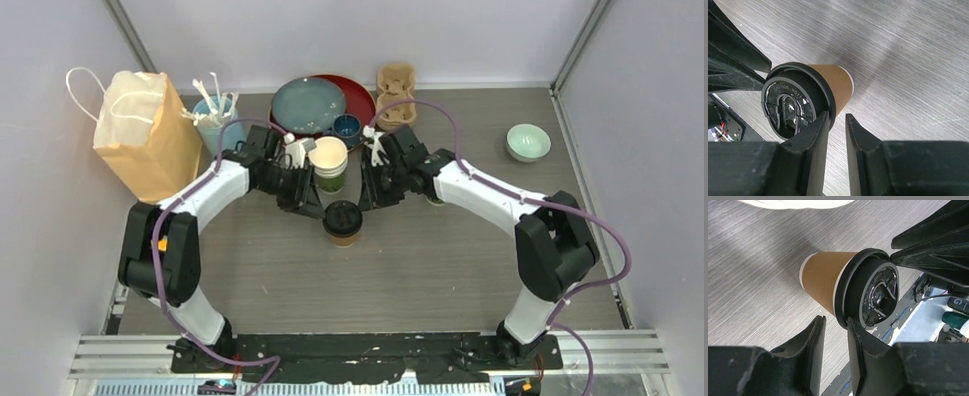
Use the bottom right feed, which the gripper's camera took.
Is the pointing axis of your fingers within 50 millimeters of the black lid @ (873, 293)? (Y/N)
Y.
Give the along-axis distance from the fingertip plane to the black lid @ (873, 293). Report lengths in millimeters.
17 millimeters.
